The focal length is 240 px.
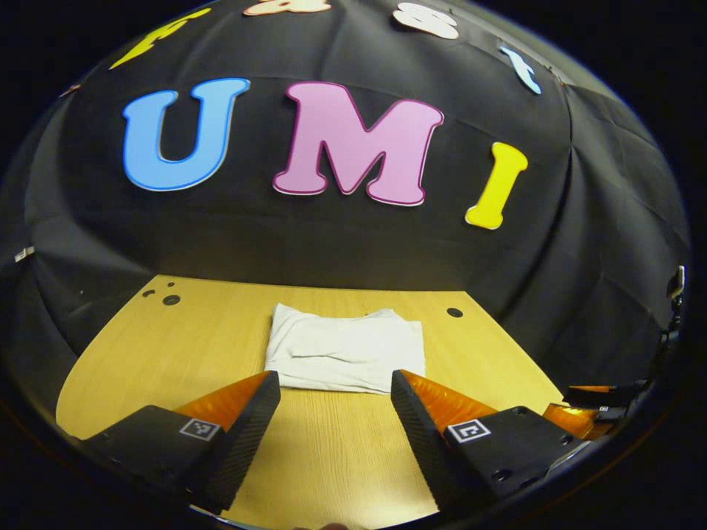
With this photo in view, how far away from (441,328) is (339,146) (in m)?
0.589

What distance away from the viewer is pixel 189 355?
0.366m

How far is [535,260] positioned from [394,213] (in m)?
0.636

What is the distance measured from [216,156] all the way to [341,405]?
60.3cm

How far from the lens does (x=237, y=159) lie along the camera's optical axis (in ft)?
1.322

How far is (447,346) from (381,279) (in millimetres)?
299

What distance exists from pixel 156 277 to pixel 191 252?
236 mm

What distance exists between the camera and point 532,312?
0.697 meters

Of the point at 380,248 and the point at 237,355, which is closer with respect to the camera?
the point at 237,355

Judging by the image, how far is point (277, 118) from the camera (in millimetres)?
371

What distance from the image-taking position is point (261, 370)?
389 millimetres

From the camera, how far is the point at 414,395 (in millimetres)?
112

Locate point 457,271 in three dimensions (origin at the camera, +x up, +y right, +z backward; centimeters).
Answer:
(-2.2, 34.7, -73.0)

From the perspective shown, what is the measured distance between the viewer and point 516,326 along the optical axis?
2.494 ft

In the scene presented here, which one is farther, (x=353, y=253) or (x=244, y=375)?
(x=353, y=253)

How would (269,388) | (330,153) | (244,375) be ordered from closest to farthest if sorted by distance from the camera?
(269,388) < (244,375) < (330,153)

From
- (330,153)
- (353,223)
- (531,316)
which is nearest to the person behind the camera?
(330,153)

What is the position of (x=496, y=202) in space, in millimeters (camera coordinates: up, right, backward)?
(203, 412, -568)

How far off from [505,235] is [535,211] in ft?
0.522

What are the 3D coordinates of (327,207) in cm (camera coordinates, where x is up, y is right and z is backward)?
(14.9, -5.8, -51.7)

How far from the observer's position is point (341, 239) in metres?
0.587

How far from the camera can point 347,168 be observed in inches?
18.26

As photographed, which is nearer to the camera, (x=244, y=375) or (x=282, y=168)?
(x=244, y=375)
